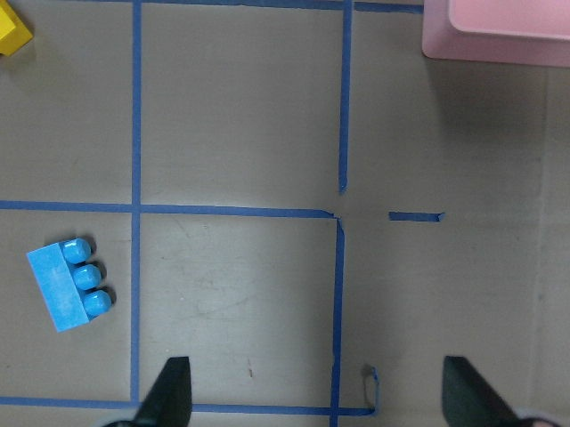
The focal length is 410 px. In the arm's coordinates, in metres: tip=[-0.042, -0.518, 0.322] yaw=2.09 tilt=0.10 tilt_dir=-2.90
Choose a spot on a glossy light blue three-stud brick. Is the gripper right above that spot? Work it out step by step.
Glossy light blue three-stud brick: at (68, 280)
Spot straight below the gripper: (292, 259)
Error right in the picture ≈ -0.251 m
Error up in the picture ≈ -0.013 m
Picture right, in the arm's axes = (cos(yaw), sin(yaw)) = (cos(2.09), sin(2.09)) = (-0.496, 0.868)
Picture up, in the arm's axes = (-sin(yaw), cos(yaw)) = (-0.868, -0.496)
Move = error right × picture right + error up × picture up = -0.251 × (-0.496, 0.868) + (-0.013) × (-0.868, -0.496) = (0.136, -0.211) m
Goal = tip + move = (-0.042, -0.518) + (0.136, -0.211) = (0.094, -0.729) m
Length of the move = √(0.136² + (-0.211)²) = 0.251 m
Lined up (within 0.02 m)? 0.251 ≥ 0.02, so no
